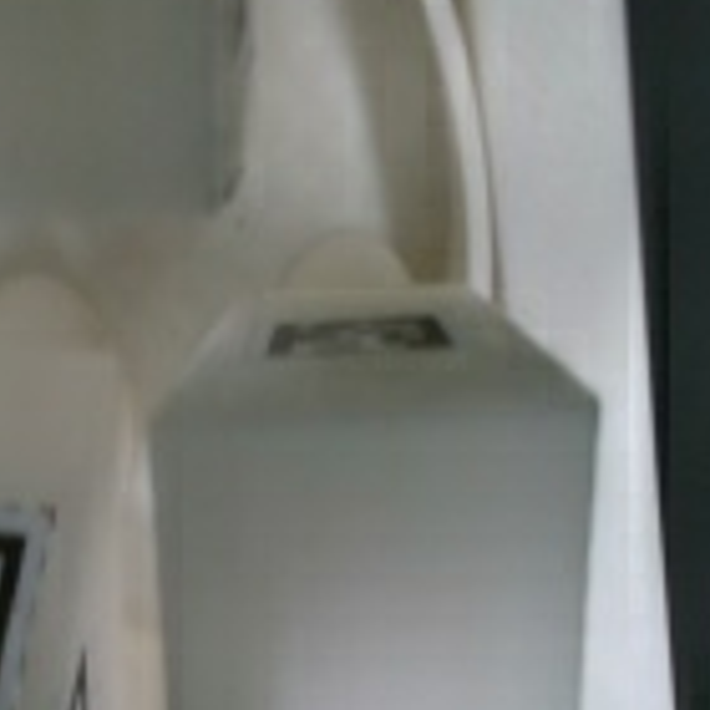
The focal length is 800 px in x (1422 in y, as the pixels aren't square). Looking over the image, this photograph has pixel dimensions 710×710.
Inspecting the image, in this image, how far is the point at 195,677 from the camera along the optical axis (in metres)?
0.068

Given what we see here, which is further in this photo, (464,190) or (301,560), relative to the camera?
(464,190)

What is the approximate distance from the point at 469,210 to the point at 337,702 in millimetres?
64

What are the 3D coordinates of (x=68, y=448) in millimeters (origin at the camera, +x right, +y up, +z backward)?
(-43, -8, -118)

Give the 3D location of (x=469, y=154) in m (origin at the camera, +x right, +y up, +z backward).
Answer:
(0.017, 0.017, -0.121)

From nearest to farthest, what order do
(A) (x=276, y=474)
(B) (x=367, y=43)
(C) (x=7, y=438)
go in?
1. (A) (x=276, y=474)
2. (C) (x=7, y=438)
3. (B) (x=367, y=43)

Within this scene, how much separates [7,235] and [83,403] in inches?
1.29

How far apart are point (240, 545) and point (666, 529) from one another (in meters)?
0.130

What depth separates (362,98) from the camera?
0.458 ft

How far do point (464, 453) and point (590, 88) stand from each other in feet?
0.210

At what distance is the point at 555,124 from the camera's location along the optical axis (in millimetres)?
120

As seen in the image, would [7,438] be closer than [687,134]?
Yes

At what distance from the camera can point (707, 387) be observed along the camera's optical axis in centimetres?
16.5

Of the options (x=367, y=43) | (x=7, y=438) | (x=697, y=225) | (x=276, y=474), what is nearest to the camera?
(x=276, y=474)

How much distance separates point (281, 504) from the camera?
66 millimetres

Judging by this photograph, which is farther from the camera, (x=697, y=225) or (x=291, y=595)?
(x=697, y=225)

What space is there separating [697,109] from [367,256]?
0.063 metres

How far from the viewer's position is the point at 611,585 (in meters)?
0.138

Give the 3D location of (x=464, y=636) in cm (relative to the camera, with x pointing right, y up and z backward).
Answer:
(0.9, -1.4, -6.9)

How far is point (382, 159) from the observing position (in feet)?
0.466

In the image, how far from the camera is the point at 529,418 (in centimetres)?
6.7

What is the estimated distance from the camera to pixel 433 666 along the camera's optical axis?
0.070 m
